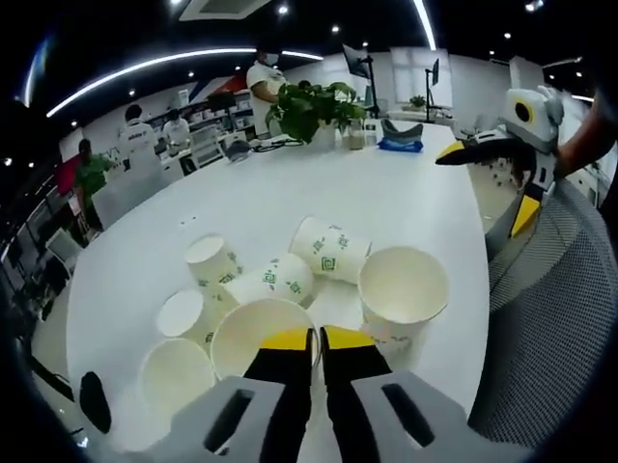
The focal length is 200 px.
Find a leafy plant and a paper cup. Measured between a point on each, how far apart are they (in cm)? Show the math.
Leafy plant: pixel (301, 110), depth ≈ 61.9 cm
Paper cup: pixel (335, 255), depth ≈ 21.5 cm
Gap in the image plane ≈ 44.8 cm
Depth gap = 61.9 − 21.5 = 40.4 cm
Total distance = √(gap in the image plane² + depth gap²) = √(44.8² + 40.4²) = 60.3 cm
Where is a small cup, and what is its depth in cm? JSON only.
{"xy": [258, 320], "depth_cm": 13.4}
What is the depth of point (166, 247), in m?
0.371
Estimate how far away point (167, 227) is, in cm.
45.3
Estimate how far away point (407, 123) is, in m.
1.380
